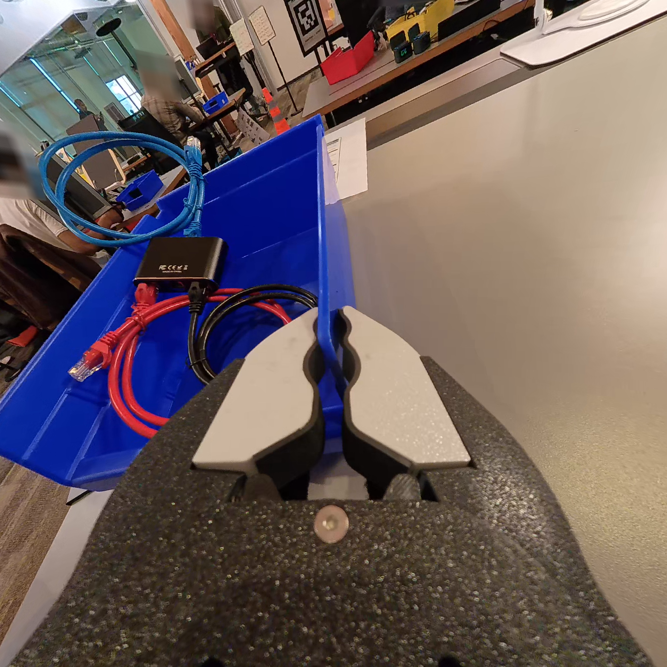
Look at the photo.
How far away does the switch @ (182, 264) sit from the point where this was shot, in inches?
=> 9.9 in
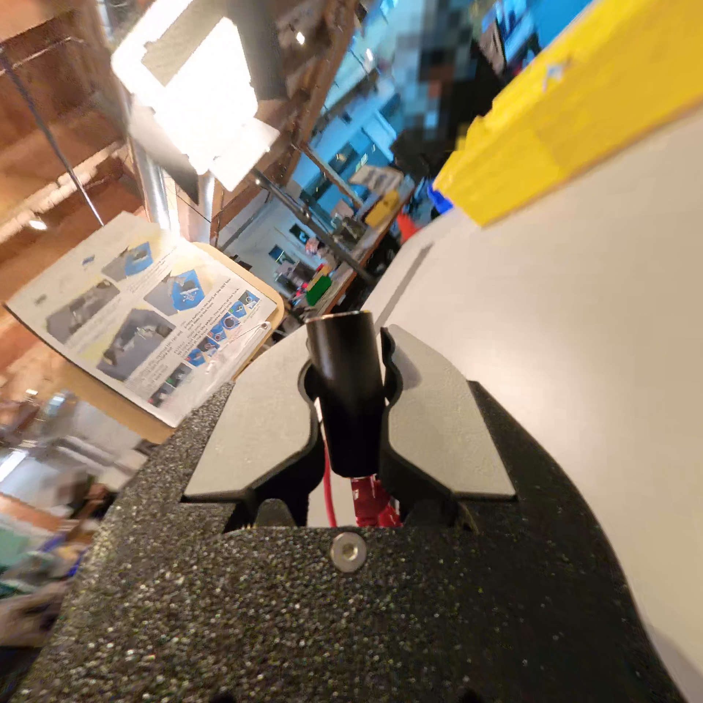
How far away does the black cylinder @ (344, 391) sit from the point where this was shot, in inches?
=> 3.6 in
